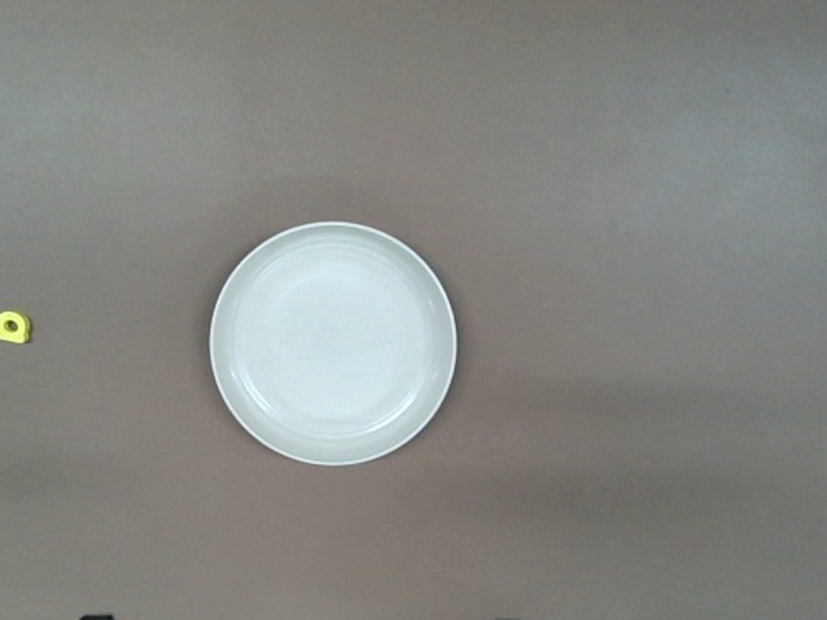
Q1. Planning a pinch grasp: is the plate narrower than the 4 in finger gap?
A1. No.

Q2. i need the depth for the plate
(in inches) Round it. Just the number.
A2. 21

